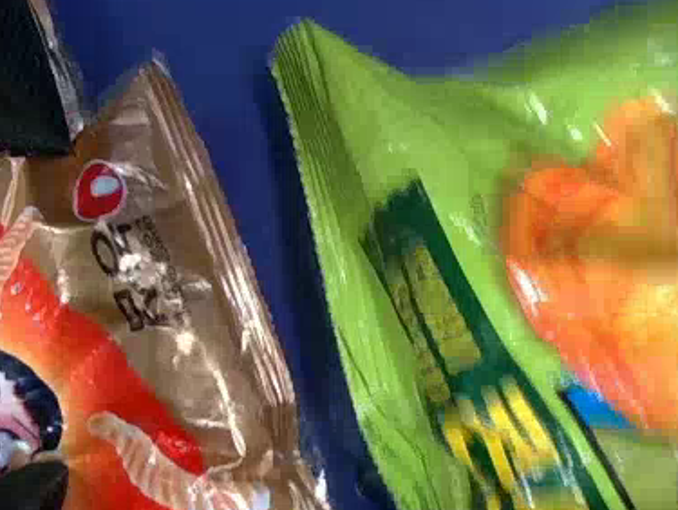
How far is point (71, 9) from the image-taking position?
20.1cm

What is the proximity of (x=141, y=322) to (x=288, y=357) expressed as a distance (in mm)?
45

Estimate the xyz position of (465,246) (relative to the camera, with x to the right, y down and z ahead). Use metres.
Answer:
(0.026, -0.001, 0.145)

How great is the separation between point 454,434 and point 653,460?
3.9 cm

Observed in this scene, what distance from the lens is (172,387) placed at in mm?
167

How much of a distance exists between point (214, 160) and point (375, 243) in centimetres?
6.2

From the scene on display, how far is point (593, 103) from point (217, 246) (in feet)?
0.298

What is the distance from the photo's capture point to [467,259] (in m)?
0.144

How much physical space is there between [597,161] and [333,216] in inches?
2.33

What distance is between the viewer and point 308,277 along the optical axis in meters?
0.195

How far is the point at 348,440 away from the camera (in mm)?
192

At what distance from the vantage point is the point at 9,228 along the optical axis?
6.75 inches

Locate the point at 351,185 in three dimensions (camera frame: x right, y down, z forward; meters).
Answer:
(0.003, -0.015, 0.161)

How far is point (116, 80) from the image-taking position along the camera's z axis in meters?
0.199

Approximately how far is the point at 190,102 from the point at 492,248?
9.9 cm

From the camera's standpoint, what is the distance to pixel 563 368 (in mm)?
137

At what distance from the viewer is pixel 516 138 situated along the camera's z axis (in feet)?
0.513

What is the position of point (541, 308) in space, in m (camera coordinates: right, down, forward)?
(0.040, 0.011, 0.139)
